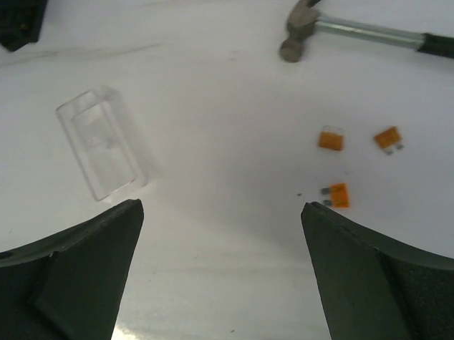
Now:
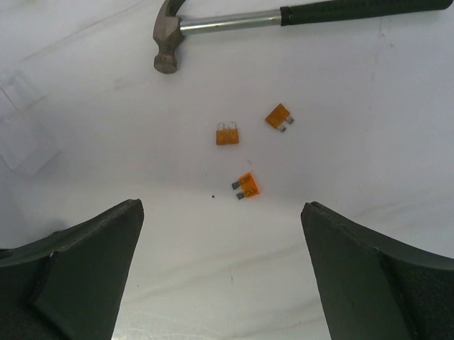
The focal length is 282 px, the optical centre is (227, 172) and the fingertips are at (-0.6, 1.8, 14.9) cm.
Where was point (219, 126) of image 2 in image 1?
[324, 128]
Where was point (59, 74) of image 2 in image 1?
[179, 28]
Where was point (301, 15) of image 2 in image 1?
[444, 47]
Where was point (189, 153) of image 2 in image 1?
[287, 144]
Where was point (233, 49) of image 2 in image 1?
[359, 58]
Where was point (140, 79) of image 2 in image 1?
[258, 58]
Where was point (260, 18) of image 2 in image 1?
[400, 37]
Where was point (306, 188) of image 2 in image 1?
[398, 215]
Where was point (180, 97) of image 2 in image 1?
[293, 88]
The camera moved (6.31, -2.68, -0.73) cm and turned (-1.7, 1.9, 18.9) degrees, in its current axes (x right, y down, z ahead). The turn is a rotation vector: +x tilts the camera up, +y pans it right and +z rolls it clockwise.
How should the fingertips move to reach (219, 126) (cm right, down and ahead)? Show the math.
In image 1: (324, 128)
Lens distortion: small
Corrected for the turn = (324, 128) rotated by (1.7, -1.9, -18.9) degrees = (294, 93)
Parallax in x = 294 − 219 = 75 px
Pixels from centre = 294 − 227 = 67 px
Depth = (focal length × move right − pixels from centre × move ahead) / parallax = (282 × 6.31 − 67 × (-0.73)) / 75 = (1779.42 − (-48.91)) / 75 = 1828.33 / 75 = 24.4 cm
Right of the camera = (x − centre x) × depth / focal length = (219 − 227) × 24.4 / 282 = -0.7 cm
Down from the camera = (y − centre y) × depth / focal length = (126 − 172) × 24.4 / 282 = -4.0 cm
Offset = (right, down, depth) − fingertips = (-0.7, -4.0, 24.4) − (-0.6, 1.8, 14.9) = (-0.1, -5.8, 9.5) cm
Between the fingers? no
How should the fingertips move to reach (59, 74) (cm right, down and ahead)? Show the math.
In image 1: (179, 28)
Lens distortion: small
Corrected for the turn = (179, 28) rotated by (1.7, -1.9, -18.9) degrees = (122, 42)
Parallax in x = 122 − 59 = 63 px
Pixels from centre = 122 − 227 = -105 px
Depth = (focal length × move right − pixels from centre × move ahead) / parallax = (282 × 6.31 − (-105) × (-0.73)) / 63 = (1779.42 − 76.65) / 63 = 1702.77 / 63 = 27.0 cm
Right of the camera ≈ -16.4 cm
Down from the camera ≈ -9.5 cm
Offset = (right, down, depth) − fingertips = (-16.4, -9.5, 27.0) − (-0.6, 1.8, 14.9) = (-15.8, -11.3, 12.1) cm
Between the fingers? no
